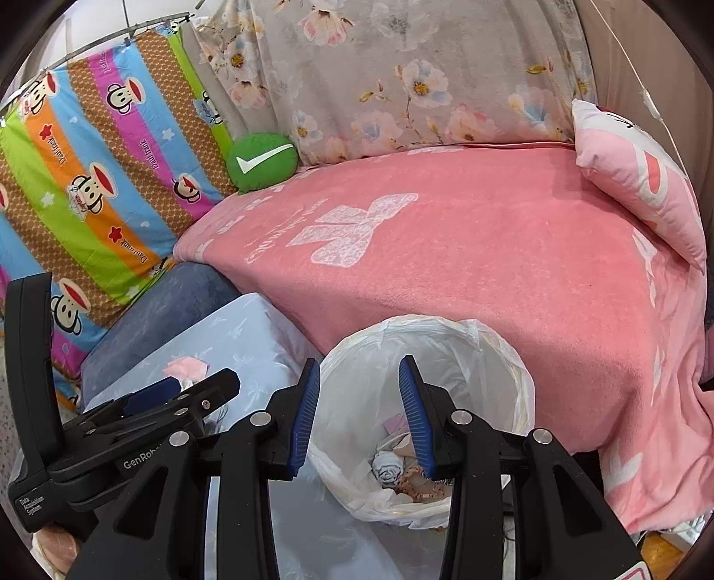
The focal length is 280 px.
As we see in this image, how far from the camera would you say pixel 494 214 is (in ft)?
1.411

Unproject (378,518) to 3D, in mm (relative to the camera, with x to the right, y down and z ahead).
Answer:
(17, 190, 185)

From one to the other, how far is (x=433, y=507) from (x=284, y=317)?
465 mm

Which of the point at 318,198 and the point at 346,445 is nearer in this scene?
the point at 346,445

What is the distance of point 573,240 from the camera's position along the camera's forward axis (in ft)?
1.046

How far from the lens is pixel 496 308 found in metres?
0.298

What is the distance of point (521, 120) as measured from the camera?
0.568m

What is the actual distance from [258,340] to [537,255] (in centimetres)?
46.4

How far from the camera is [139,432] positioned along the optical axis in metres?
0.075

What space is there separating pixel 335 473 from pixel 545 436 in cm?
23.1

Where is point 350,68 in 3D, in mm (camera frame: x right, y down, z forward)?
(-27, -790, 698)

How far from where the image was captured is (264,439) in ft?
0.240

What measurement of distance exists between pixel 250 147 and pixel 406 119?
0.763m

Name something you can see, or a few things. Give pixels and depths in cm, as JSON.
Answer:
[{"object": "white bag", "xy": [473, 348], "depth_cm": 31.8}]

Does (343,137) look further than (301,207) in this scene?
Yes

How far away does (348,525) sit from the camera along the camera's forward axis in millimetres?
201

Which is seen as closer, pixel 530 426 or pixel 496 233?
pixel 530 426

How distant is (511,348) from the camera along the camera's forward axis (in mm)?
268
